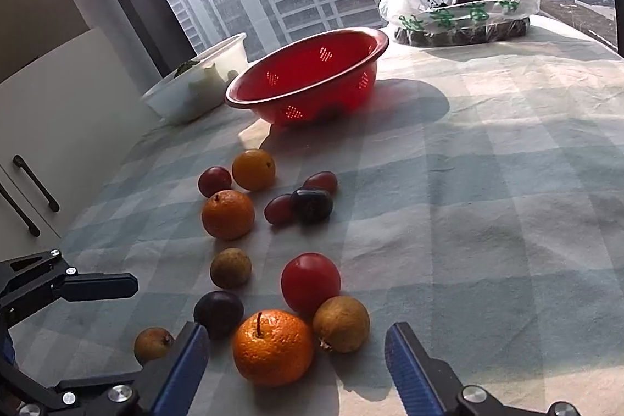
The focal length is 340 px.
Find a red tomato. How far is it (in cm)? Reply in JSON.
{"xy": [310, 279], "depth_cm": 16.4}
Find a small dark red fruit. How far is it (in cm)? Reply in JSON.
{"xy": [215, 180], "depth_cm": 29.6}
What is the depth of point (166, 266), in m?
0.264
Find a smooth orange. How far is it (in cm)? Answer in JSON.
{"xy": [273, 346], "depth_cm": 14.2}
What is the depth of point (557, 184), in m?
0.162
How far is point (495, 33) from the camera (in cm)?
33.6
